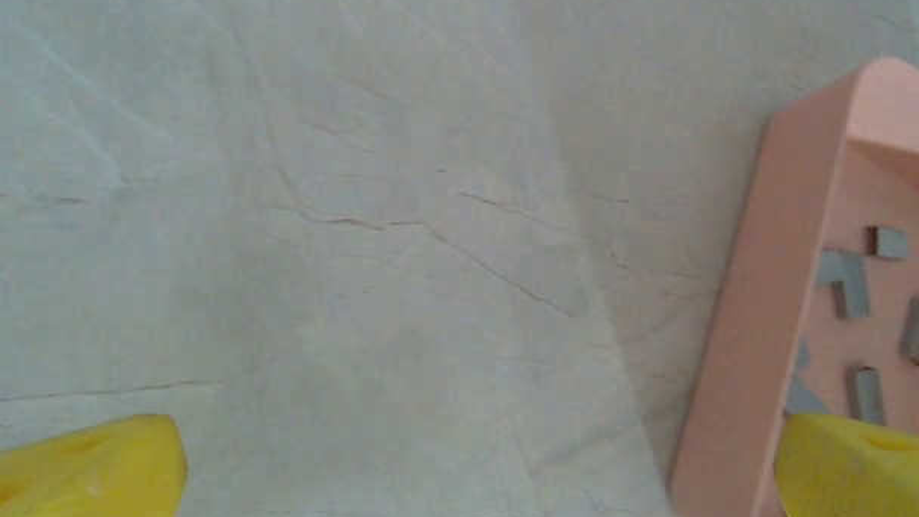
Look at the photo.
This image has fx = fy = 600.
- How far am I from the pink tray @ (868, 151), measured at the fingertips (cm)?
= 24.0
